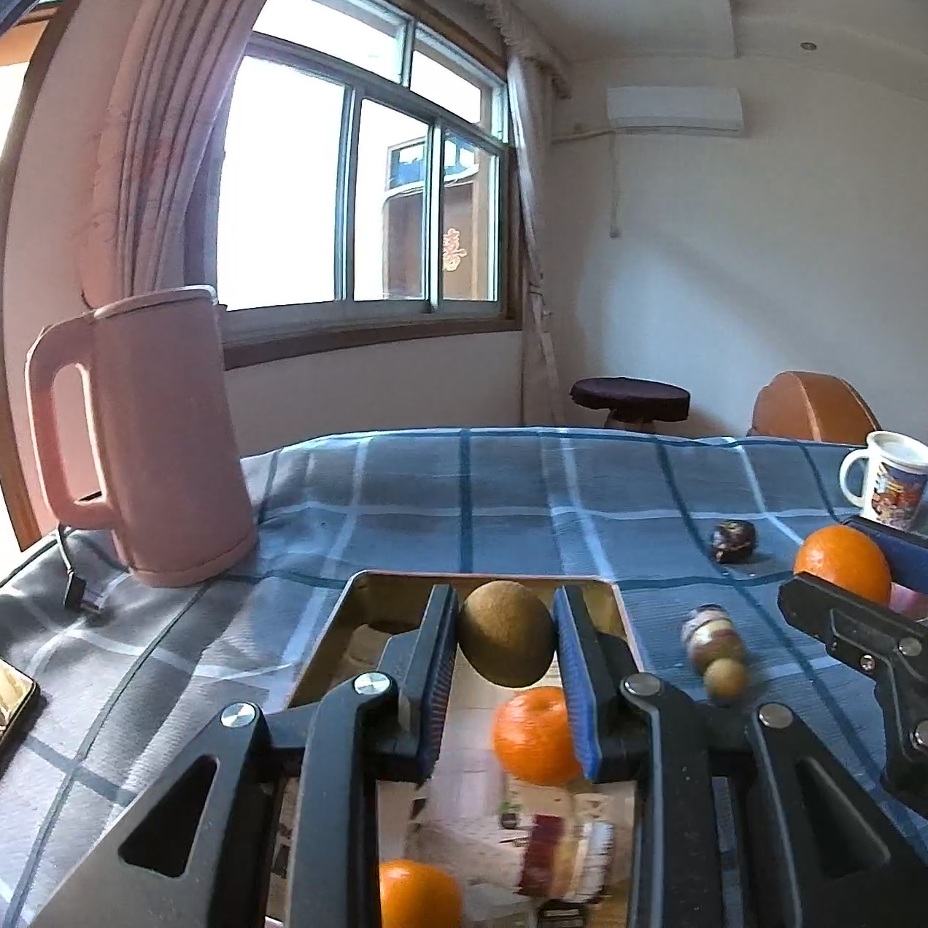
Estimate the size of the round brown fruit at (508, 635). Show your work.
Real span ≈ 2.8 cm
Endpoints: (469, 596), (545, 672)
Span in the image = √((545 − 469)² + (672 − 596)²) = 107 px
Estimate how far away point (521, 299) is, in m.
2.38
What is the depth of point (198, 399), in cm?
28.6
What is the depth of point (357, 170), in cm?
123.4
